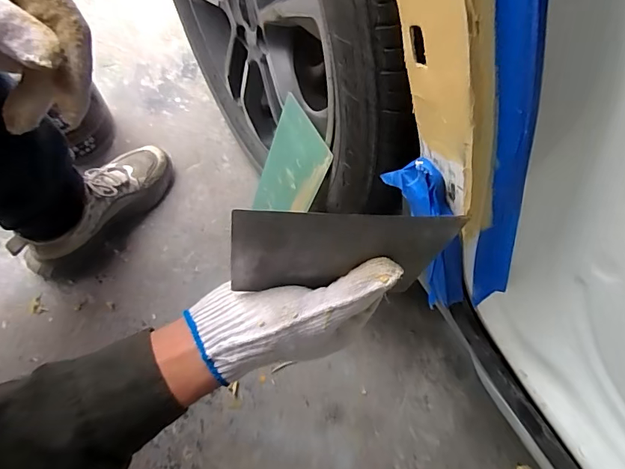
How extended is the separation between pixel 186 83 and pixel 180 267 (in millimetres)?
391

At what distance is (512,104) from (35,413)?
0.32 metres

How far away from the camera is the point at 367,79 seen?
1.105 feet

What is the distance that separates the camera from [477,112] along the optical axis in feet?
0.69

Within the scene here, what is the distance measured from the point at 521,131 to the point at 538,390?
22.8cm

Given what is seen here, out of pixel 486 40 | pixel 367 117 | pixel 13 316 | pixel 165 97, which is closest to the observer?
pixel 486 40

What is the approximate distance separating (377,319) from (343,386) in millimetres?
119

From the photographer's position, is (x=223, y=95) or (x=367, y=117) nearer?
(x=367, y=117)

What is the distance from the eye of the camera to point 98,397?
28.0 centimetres

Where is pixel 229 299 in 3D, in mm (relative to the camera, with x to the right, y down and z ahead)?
(-56, 44, 300)

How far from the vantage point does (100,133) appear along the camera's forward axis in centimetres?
79.6

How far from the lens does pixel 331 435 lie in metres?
0.63

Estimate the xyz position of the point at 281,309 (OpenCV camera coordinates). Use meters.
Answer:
(-0.019, 0.047, 0.274)

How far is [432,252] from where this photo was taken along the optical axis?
0.941ft

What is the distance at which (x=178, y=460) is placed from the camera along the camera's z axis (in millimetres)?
613

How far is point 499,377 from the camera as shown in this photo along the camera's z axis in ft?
1.18

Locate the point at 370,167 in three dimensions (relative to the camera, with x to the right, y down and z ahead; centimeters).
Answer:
(5.4, -6.2, 40.4)

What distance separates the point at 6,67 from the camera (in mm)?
276

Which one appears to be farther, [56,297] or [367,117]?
[56,297]

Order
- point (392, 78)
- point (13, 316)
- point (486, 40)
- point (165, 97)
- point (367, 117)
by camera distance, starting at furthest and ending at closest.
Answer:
point (165, 97) → point (13, 316) → point (367, 117) → point (392, 78) → point (486, 40)

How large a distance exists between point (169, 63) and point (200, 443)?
28.23 inches

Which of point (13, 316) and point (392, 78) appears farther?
point (13, 316)

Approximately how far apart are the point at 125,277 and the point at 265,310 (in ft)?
1.69
